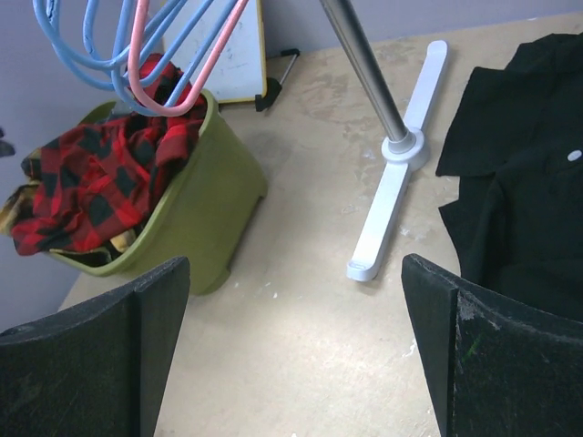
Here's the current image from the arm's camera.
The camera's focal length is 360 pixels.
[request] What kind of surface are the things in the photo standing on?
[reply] They are standing on a plain, light beige floor.
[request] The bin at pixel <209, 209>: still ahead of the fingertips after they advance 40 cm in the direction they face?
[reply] No.
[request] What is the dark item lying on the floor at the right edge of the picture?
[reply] A piece of black fabric or clothing
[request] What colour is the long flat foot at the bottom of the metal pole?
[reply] White
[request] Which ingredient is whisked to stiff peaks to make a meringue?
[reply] Egg whites
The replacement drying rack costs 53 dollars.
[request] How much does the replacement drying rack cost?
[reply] The replacement drying rack costs 53 dollars.
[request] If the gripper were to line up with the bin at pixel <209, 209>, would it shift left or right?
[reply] left
